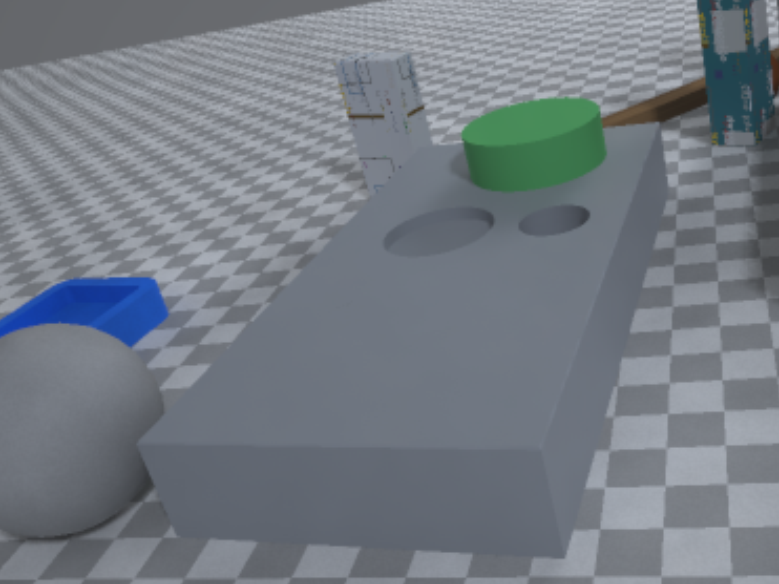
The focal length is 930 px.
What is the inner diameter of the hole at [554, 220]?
Around 1 inch.
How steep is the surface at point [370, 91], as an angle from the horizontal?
Around 90 degrees.
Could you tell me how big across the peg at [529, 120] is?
Around 2 inches.
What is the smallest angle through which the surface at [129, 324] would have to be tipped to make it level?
Around 90 degrees.
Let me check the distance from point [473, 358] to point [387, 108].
Around 8 inches.
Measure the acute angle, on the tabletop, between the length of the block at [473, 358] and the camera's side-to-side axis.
Around 68 degrees.
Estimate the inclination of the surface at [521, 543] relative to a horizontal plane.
Around 90 degrees.
